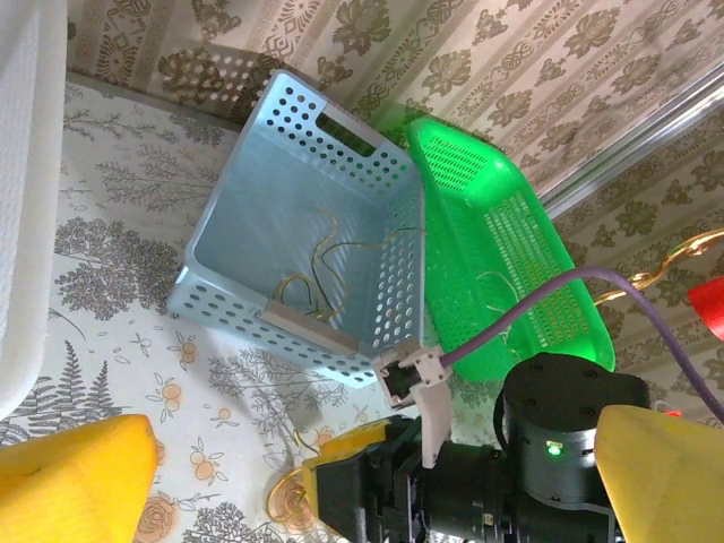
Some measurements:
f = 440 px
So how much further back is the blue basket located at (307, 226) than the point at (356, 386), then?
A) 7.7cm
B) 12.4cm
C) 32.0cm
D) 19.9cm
A) 7.7cm
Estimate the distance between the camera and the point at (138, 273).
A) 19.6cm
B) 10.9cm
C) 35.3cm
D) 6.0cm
C) 35.3cm
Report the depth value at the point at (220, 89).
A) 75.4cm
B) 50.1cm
B) 50.1cm
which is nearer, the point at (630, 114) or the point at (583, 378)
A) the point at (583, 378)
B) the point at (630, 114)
A) the point at (583, 378)
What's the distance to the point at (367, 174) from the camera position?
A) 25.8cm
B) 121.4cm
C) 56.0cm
C) 56.0cm
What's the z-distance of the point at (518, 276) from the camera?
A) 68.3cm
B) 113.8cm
A) 68.3cm
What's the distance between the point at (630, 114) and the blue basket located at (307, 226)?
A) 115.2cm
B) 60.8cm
B) 60.8cm
